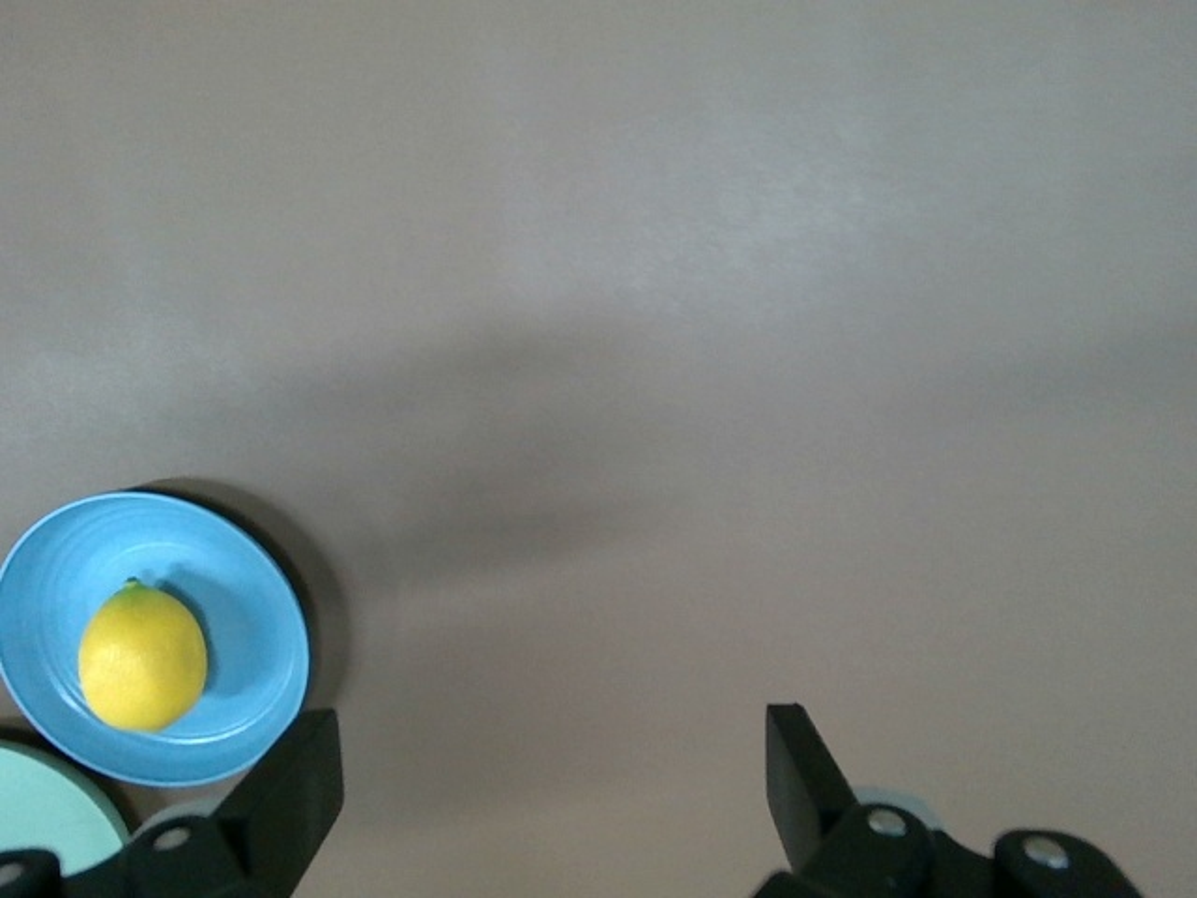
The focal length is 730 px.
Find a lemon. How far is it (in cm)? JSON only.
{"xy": [143, 653], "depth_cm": 41.1}
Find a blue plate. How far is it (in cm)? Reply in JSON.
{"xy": [101, 541], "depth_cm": 44.9}
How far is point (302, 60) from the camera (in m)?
0.397
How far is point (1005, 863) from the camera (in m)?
0.095
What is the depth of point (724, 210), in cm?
40.8
